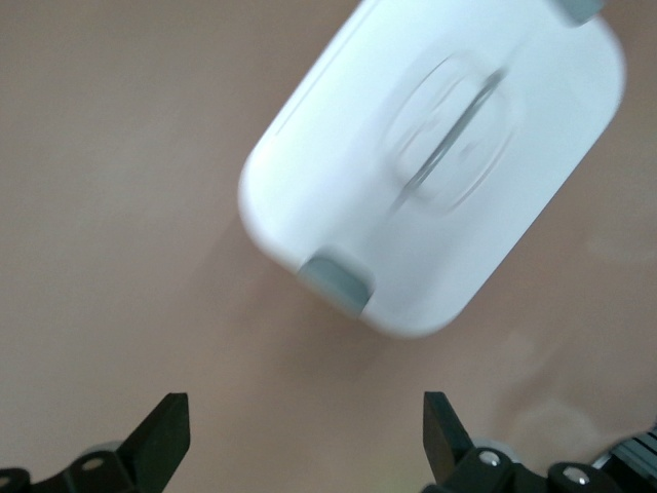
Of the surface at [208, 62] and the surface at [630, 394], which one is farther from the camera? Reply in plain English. Out of the surface at [630, 394] and the surface at [208, 62], the one further from the camera is the surface at [630, 394].
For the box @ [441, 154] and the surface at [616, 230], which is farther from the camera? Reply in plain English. Of the box @ [441, 154] and the surface at [616, 230], the one sitting further away is the surface at [616, 230].
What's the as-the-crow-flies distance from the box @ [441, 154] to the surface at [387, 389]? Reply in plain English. The estimated distance from the surface at [387, 389] to the box @ [441, 154] is 34.1 cm.
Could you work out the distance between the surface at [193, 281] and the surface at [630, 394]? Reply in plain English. The Euclidean distance from the surface at [193, 281] to the surface at [630, 394] measures 70.2 cm.
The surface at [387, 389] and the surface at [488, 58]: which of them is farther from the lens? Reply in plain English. Checking the surface at [387, 389] against the surface at [488, 58], the farther from the camera turns out to be the surface at [387, 389].
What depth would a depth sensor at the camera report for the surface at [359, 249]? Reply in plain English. The distance between the lens and the surface at [359, 249] is 34.2 cm.
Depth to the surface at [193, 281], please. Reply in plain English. In camera coordinates, the surface at [193, 281] has a depth of 45.8 cm.
